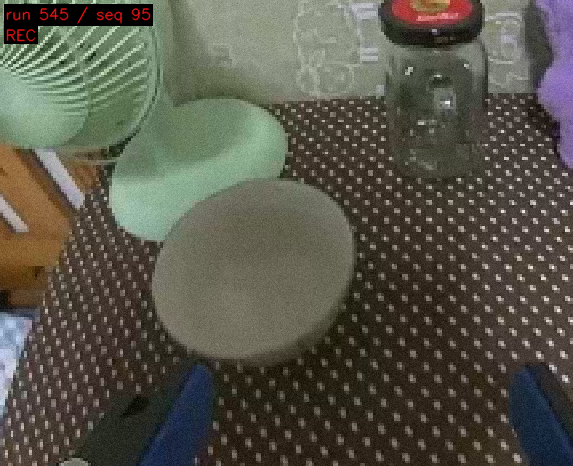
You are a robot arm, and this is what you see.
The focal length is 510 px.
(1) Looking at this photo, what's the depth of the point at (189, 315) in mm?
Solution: 297 mm
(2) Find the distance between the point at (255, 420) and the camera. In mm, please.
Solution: 307 mm
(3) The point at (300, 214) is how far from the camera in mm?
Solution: 323 mm
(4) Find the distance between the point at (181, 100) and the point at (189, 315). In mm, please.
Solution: 298 mm
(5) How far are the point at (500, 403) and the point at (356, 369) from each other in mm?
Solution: 93 mm
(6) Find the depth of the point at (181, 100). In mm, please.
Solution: 522 mm
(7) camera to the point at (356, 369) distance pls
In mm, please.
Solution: 311 mm
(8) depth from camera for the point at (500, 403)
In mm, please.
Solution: 272 mm
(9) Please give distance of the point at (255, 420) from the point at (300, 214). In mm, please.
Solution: 134 mm
